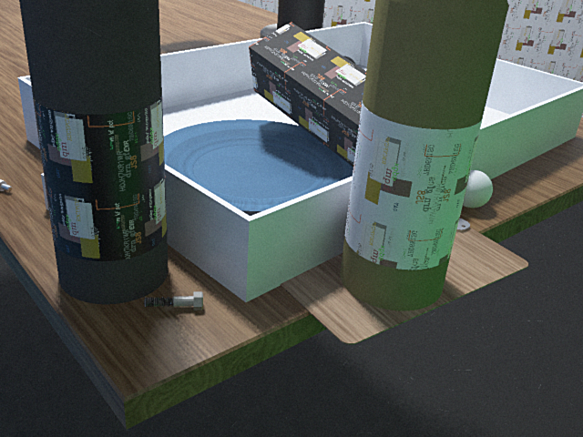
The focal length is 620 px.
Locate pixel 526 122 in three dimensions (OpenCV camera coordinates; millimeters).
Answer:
(276, -113, 735)

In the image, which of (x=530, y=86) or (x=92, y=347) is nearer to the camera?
(x=92, y=347)

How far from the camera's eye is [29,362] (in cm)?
172.5

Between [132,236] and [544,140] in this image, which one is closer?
[132,236]

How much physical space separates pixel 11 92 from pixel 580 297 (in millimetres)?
1972

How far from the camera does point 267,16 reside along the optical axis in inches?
55.14

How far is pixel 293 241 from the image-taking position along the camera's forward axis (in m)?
0.509

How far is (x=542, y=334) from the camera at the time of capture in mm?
1988

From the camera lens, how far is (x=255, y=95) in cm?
92.4

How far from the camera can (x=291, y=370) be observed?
1.768 meters

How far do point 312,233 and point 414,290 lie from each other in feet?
0.314

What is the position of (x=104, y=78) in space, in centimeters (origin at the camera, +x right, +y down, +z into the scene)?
(-11.9, -8.9, 39.7)

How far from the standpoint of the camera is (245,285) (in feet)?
1.606

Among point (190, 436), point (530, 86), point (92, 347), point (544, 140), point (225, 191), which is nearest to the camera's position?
point (92, 347)

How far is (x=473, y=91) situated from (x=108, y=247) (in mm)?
279

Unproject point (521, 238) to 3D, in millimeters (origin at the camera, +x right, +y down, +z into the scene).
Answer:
(926, 79, 2513)

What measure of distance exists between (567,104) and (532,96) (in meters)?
0.095

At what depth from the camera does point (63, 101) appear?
0.402 metres

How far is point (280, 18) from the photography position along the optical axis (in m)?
1.121

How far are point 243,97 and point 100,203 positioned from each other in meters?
0.503

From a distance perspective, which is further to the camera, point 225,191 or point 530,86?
point 530,86

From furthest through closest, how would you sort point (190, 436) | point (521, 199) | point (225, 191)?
point (190, 436) → point (521, 199) → point (225, 191)

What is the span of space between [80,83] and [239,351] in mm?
215
